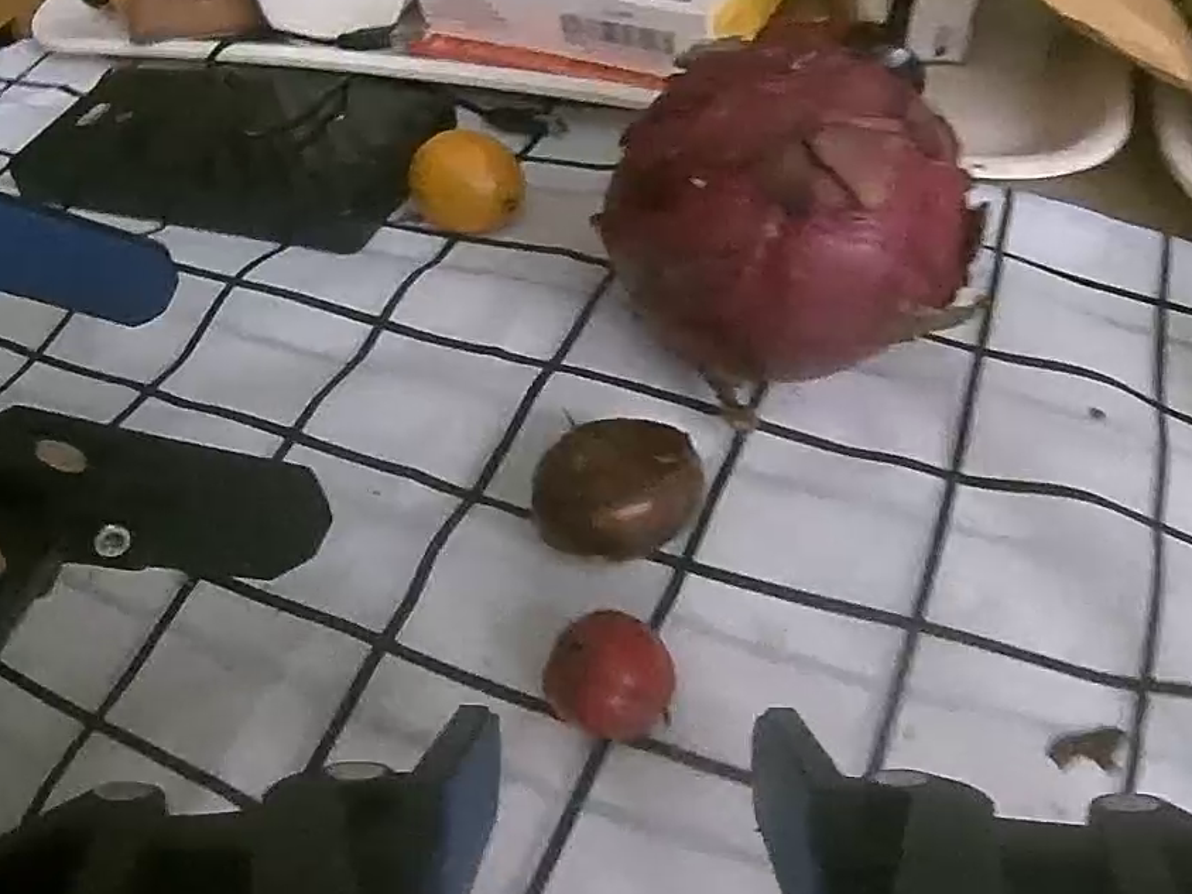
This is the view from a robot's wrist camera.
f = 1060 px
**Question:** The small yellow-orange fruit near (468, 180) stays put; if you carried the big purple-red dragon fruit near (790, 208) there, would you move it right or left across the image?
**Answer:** left

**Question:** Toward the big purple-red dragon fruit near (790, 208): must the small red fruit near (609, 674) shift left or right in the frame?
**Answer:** right

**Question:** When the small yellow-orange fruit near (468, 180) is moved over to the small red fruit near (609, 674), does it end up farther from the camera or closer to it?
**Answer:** closer

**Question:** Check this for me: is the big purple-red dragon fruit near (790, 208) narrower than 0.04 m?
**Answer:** no

